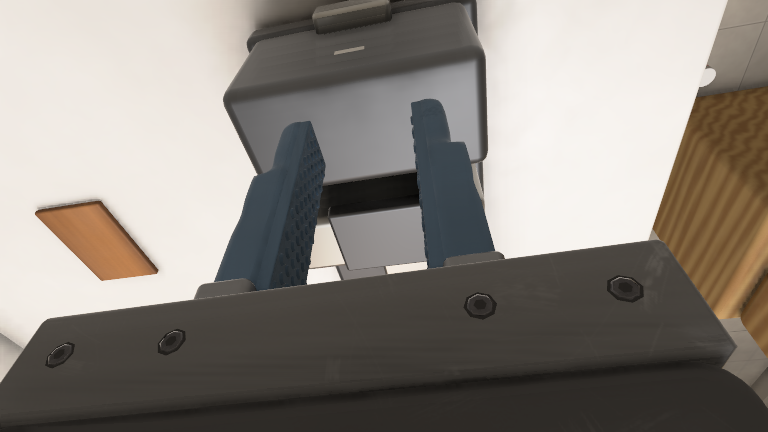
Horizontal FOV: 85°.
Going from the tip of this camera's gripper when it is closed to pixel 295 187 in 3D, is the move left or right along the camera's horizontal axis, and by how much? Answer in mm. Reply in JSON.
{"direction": "left", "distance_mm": 19}

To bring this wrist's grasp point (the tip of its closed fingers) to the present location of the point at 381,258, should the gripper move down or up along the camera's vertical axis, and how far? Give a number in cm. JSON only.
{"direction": "down", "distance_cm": 5.4}

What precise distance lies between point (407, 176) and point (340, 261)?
0.209 feet

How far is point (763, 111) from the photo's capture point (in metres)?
1.081

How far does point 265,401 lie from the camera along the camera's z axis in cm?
6.1

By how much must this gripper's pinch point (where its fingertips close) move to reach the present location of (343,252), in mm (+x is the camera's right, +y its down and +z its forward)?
(-16, 50, 87)

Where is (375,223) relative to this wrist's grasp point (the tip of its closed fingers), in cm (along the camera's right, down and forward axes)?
(0.2, 3.3, 7.1)

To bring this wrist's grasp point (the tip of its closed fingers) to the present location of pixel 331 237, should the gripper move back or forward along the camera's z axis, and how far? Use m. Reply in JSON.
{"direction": "forward", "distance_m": 0.083}

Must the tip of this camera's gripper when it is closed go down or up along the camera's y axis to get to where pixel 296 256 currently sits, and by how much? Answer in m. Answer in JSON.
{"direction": "down", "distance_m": 0.040}

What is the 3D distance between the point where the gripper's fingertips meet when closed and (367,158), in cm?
4.9

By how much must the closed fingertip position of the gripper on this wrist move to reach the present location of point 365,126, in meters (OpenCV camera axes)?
(-0.002, -0.011, 0.038)

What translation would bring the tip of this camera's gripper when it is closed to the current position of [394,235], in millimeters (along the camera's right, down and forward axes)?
(12, 40, 77)

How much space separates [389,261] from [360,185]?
47 millimetres

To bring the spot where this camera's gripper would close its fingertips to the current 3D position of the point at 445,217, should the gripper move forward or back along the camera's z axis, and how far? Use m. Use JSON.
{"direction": "back", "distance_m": 0.055}

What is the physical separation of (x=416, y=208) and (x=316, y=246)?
64 mm

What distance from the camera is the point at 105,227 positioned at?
0.356 meters

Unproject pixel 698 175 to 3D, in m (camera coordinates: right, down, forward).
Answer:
(0.812, -0.105, 1.083)

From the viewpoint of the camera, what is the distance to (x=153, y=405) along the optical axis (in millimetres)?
61

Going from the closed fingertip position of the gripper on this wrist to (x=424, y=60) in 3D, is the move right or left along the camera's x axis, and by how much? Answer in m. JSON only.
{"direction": "right", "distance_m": 0.023}

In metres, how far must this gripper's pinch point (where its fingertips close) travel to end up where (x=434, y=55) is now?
0.049
